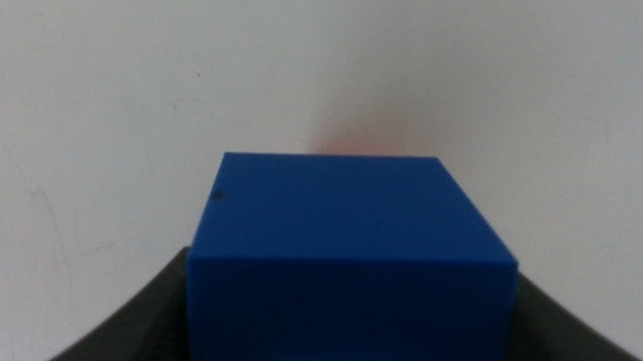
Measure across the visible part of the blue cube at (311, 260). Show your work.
True size ≈ 5.6 cm
Edges: (187, 260), (514, 260)
Size in pixels = 514 − 187 = 327 px
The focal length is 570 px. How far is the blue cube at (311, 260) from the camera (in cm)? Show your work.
Depth = focal length × true size ÷ size in pixels = 570 × 5.6 ÷ 327 = 9.8 cm
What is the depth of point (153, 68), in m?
0.267
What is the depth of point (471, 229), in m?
0.113
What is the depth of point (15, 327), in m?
0.270
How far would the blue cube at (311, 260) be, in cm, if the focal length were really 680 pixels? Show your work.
Depth = focal length × true size ÷ size in pixels = 680 × 5.6 ÷ 327 = 11.6 cm
